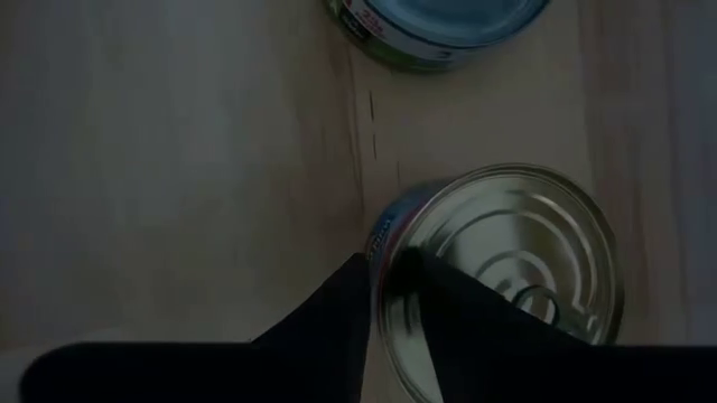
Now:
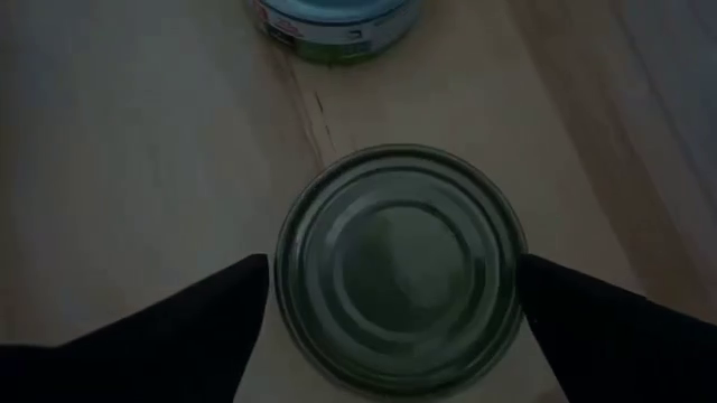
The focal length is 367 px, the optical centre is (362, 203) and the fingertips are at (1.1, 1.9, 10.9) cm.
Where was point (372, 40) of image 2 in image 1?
[450, 62]
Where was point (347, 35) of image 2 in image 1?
[436, 53]
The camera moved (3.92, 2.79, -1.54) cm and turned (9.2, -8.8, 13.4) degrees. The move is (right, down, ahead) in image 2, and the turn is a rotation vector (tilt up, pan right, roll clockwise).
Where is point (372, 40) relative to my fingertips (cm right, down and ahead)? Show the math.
Match in image 1: (450, 62)
Lens distortion: small
With the camera's turn undone = (450, 62) rotated by (-9.2, 8.8, -13.4) degrees = (477, 99)
Shift in x = 477 − 372 = 105 px
Pixels from centre = 477 − 362 = 115 px
Depth = (focal length × move right − pixels from centre × move ahead) ÷ shift = (367 × 3.92 − 115 × (-1.54)) ÷ 105 = (1438.64 − (-177.1)) ÷ 105 = 1615.74 ÷ 105 = 15.4 cm
Right of the camera = (x − centre x) × depth ÷ focal length = (372 − 362) × 15.4 ÷ 367 = 0.4 cm
Down from the camera = (y − centre y) × depth ÷ focal length = (40 − 203) × 15.4 ÷ 367 = -6.8 cm
From the fingertips = (right, down, depth) − fingertips = (0.4, -6.8, 15.4) − (1.1, 1.9, 10.9) = (-0.7, -8.7, 4.5) cm
Between the fingers? no
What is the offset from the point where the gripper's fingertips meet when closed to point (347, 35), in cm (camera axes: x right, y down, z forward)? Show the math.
Match in image 1: (436, 53)
Lens distortion: small
With the camera's turn undone = (436, 53) rotated by (-9.2, 8.8, -13.4) degrees = (461, 95)
Shift in x = 461 − 347 = 114 px
Pixels from centre = 461 − 362 = 99 px
Depth = (focal length × move right − pixels from centre × move ahead) ÷ shift = (367 × 3.92 − 99 × (-1.54)) ÷ 114 = (1438.64 − (-152.46)) ÷ 114 = 1591.1 ÷ 114 = 14.0 cm
Right of the camera = (x − centre x) × depth ÷ focal length = (347 − 362) × 14.0 ÷ 367 = -0.6 cm
Down from the camera = (y − centre y) × depth ÷ focal length = (35 − 203) × 14.0 ÷ 367 = -6.4 cm
From the fingertips = (right, down, depth) − fingertips = (-0.6, -6.4, 14.0) − (1.1, 1.9, 10.9) = (-1.7, -8.3, 3.1) cm
Between the fingers? no
